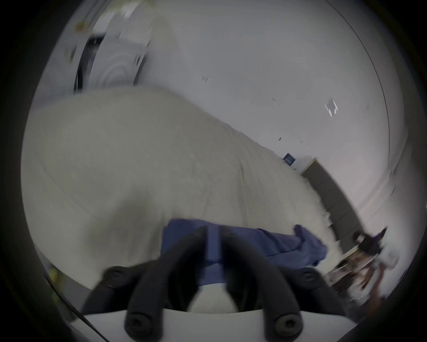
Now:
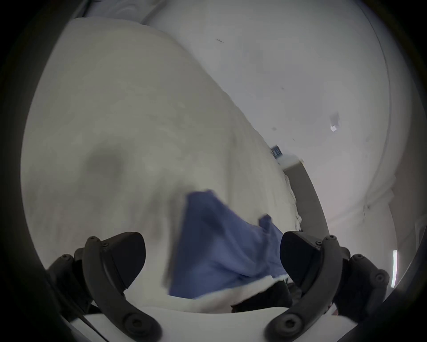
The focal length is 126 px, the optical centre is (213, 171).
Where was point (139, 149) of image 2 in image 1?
[172, 200]
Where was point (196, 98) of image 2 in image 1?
[200, 144]
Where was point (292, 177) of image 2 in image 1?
[311, 177]
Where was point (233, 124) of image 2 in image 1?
[237, 152]
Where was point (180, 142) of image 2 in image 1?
[198, 187]
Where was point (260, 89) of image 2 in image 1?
[253, 108]
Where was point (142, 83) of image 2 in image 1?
[157, 149]
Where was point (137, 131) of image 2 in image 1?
[168, 188]
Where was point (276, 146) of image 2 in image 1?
[287, 154]
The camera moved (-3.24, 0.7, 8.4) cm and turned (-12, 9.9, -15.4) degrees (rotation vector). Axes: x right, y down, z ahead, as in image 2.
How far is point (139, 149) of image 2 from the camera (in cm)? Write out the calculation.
Same point in image 1: (172, 200)
Lens distortion: too large to triangulate
Estimated depth ≈ 14.0 cm
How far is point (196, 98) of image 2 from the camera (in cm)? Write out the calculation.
Same point in image 1: (200, 144)
Lens distortion: too large to triangulate
Estimated depth ≈ 34.0 cm
